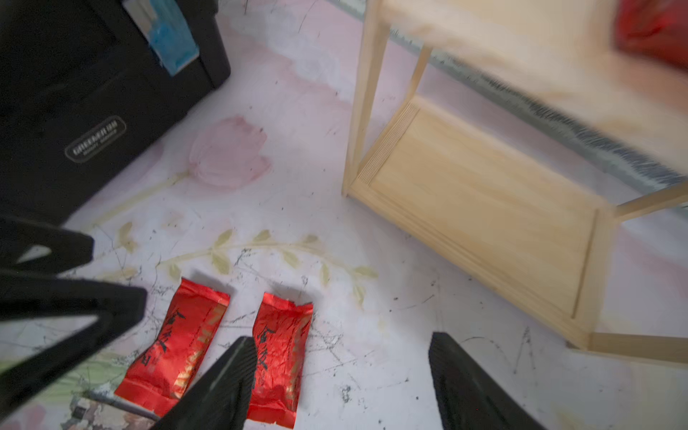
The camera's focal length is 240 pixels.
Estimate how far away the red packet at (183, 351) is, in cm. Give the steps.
Physical span ≈ 4.6 cm
Edges: (157, 336), (201, 362)
Span in the image = √((201 − 157)² + (362 − 336)²) = 51 px
Distance = focal length × physical span ÷ span in the image = 240 × 4.6 ÷ 51 = 21.6 cm
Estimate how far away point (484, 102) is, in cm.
38.8
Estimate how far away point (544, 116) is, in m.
0.390
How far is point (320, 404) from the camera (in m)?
0.233
